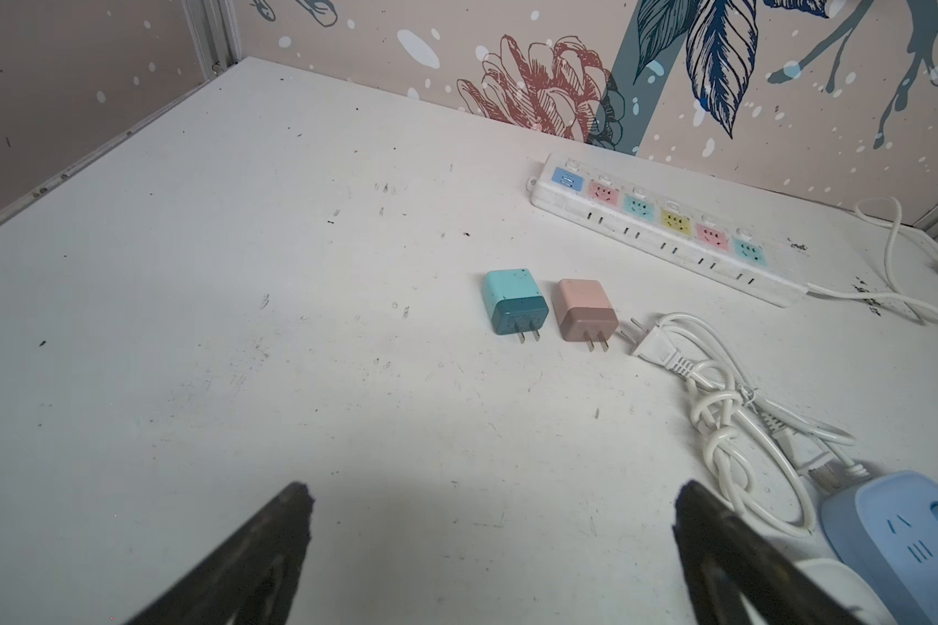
For the long power strip to end up at the turquoise plug at (515, 304), does it shift right or left? left
Is the turquoise plug at (515, 304) over 30 mm across? (yes/no) Yes
How must the pink plug at (584, 310) translate in the camera frame (left/right, up/down, forward/back) to arrive where the turquoise plug at (515, 304) is? In millimeters, please. Positive means right and up and forward. [-56, 5, -12]
